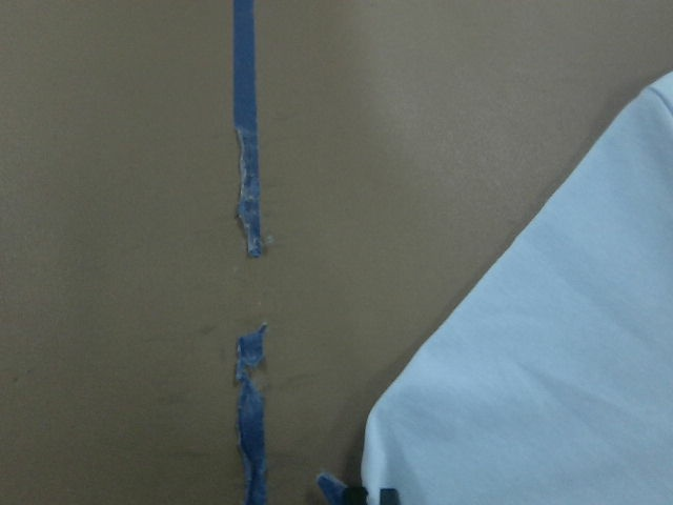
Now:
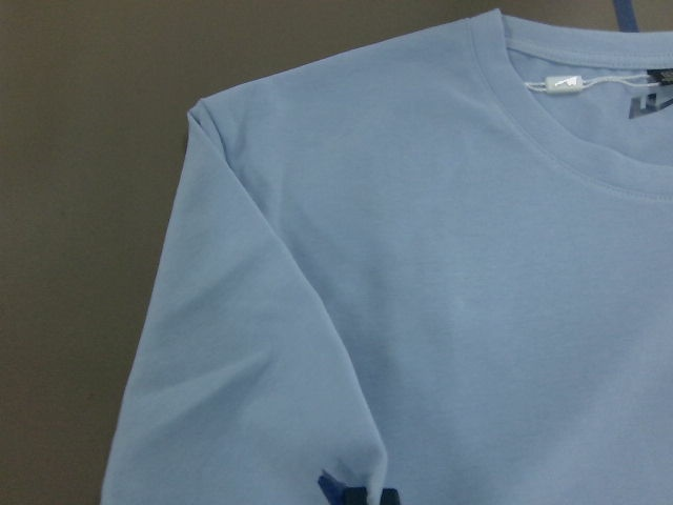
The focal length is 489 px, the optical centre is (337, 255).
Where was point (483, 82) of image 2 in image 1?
out of view
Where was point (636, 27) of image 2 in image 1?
out of view
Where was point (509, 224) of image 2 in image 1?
out of view
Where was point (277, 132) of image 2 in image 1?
out of view
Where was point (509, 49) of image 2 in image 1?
out of view
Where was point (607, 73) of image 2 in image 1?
out of view
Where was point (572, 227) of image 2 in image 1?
out of view
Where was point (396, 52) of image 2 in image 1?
out of view
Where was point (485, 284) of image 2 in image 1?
out of view
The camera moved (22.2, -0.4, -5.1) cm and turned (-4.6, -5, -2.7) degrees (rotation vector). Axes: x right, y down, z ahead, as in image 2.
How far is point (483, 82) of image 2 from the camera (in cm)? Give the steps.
Same point in image 1: out of view, so can't triangulate
Depth ≈ 25.6 cm
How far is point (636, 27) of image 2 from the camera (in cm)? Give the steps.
Same point in image 1: out of view, so can't triangulate
Depth ≈ 26.5 cm
